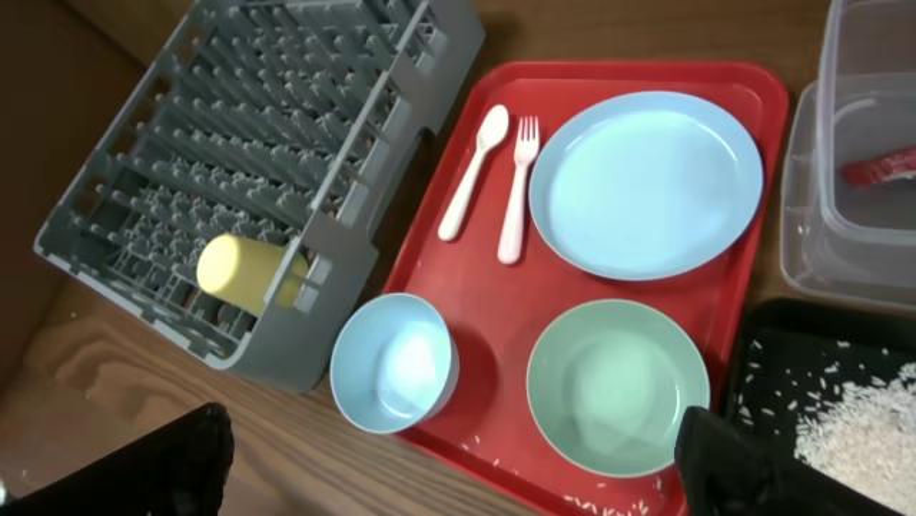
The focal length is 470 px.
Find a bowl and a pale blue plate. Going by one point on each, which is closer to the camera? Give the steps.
Bowl: at (619, 379), depth ≈ 35.6 cm
Pale blue plate: at (647, 188), depth ≈ 40.5 cm
Compare the depths: 35.6 < 40.5
Answer: bowl
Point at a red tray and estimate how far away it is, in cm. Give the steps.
Position in the image: (501, 301)
Edges: (410, 230), (739, 311)
Size in the image = √((739 − 410)² + (311 − 230)²) = 339 px
Actual size ≈ 29.8 cm
Depth = focal length × actual size ÷ size in the image = 470 × 29.8 ÷ 339 = 41.3 cm
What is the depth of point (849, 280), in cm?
31.1
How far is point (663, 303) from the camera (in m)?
0.366
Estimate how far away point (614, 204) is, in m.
0.412
